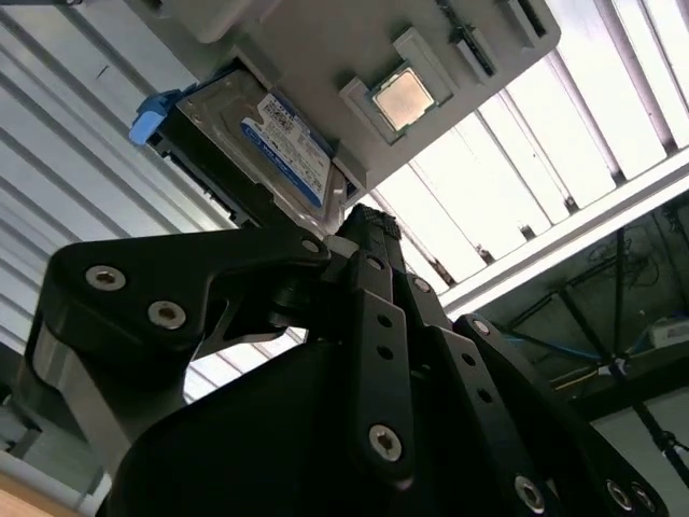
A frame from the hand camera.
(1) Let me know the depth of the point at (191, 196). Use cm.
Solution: It's 36.3 cm away.
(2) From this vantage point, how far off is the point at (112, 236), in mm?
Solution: Roughly 386 mm.
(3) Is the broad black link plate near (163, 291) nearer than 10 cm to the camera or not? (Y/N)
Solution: Y.
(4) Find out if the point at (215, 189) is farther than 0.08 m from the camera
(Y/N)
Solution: Y.
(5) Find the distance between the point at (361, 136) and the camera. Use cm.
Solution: Maybe 31.9 cm.
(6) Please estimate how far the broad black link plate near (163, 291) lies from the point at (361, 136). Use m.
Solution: About 0.265 m.
